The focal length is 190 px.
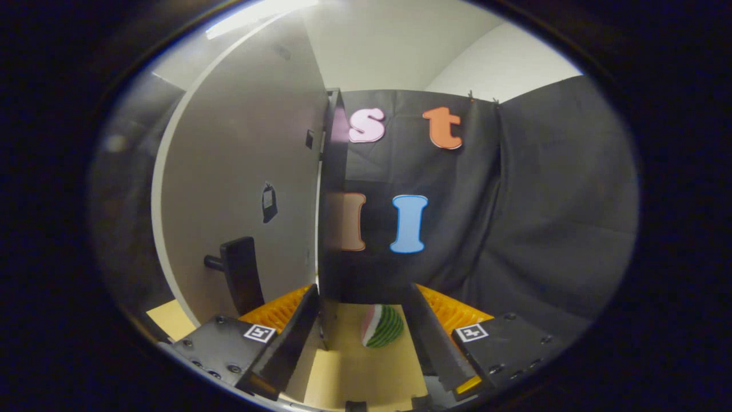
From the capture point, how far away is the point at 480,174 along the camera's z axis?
713 millimetres

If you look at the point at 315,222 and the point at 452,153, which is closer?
the point at 315,222

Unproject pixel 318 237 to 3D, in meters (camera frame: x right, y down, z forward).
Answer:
(-0.128, 0.068, 0.441)

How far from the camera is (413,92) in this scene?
0.817m

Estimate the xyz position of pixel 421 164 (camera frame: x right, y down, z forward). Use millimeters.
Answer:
(237, -260, 821)

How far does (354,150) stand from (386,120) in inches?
9.68

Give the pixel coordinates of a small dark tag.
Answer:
[269, 202]

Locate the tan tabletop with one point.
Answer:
(354, 372)

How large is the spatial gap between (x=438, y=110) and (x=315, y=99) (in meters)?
0.727

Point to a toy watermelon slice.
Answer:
[382, 326]

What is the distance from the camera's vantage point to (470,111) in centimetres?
74.4

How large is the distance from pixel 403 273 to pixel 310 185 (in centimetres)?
65.9

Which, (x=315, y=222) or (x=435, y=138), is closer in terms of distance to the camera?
(x=315, y=222)

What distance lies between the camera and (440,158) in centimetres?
80.0

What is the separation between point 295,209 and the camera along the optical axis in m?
0.339

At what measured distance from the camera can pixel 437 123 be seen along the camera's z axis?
0.798 m

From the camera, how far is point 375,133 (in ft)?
2.838

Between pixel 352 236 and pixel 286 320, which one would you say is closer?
pixel 286 320

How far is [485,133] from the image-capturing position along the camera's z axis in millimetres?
709

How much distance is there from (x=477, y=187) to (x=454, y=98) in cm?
60.2

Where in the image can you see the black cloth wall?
(514, 229)
